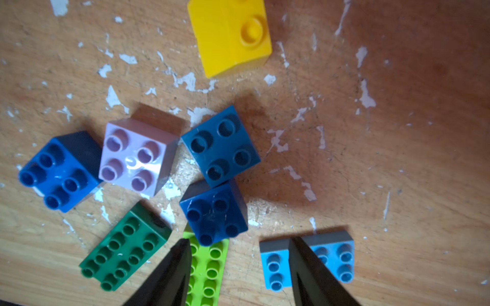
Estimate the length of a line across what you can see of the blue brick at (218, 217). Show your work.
Actual span ≈ 2.9 cm
Edge pixels: (206, 190), (227, 238)
Apparent span = √((227 - 206)² + (238 - 190)²) = 52 px
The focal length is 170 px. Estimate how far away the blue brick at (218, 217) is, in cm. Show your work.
Depth = focal length × actual span / apparent span = 170 × 2.9 / 52 = 9.5 cm
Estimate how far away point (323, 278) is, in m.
0.07
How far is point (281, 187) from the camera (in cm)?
11.6
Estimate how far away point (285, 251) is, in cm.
11.8
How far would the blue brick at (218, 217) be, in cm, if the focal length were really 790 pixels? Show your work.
Depth = focal length × actual span / apparent span = 790 × 2.9 / 52 = 44.1 cm
